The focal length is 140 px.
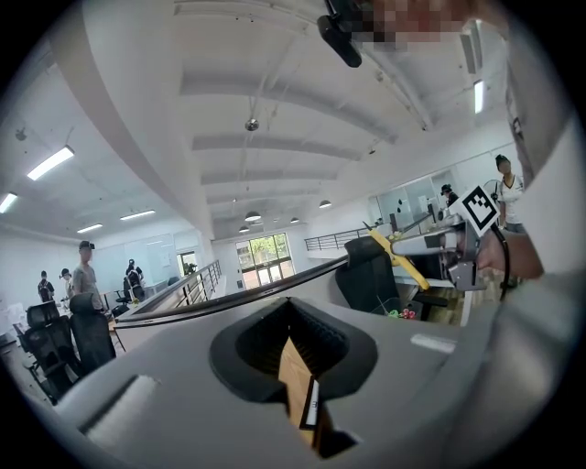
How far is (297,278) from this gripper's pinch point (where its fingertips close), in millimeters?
809

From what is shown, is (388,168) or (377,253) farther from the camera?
(388,168)

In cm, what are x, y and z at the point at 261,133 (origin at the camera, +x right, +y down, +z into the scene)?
(-72.6, -236.0, 277.5)

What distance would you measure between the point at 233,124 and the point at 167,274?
4883 millimetres

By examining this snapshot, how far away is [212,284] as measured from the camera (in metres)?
3.975

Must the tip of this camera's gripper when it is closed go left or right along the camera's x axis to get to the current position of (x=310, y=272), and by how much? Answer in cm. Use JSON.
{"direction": "right", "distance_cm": 11.8}

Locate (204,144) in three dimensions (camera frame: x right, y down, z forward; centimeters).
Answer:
(-197.8, -202.9, 248.6)

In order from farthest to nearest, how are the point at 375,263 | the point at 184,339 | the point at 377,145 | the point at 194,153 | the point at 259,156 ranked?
1. the point at 377,145
2. the point at 259,156
3. the point at 194,153
4. the point at 375,263
5. the point at 184,339

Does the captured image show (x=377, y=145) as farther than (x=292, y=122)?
Yes

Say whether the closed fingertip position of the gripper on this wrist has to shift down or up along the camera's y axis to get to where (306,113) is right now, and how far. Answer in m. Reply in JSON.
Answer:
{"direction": "up", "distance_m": 2.667}

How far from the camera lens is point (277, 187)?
5.681 metres

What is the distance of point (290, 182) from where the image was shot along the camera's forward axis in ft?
18.280

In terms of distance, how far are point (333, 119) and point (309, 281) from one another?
370.7 centimetres

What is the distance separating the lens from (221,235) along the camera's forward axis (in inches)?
261.15

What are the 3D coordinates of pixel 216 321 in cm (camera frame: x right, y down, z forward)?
(-38.9, 45.1, 58.7)

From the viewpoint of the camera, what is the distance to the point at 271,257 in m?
7.113

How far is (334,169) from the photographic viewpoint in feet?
18.400

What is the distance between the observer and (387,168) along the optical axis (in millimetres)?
4325

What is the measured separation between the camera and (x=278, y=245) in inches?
283.94

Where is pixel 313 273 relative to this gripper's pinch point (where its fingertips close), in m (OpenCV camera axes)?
(0.136, 0.215, 0.807)

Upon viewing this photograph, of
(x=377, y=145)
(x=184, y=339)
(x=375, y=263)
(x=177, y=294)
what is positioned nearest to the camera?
(x=184, y=339)

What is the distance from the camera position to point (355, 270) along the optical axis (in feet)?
2.818

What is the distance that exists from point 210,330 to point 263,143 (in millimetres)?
3791

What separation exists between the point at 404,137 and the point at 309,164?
3.568m

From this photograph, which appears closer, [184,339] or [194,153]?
[184,339]

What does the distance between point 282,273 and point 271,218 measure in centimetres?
297.3

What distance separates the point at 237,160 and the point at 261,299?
3.975 metres
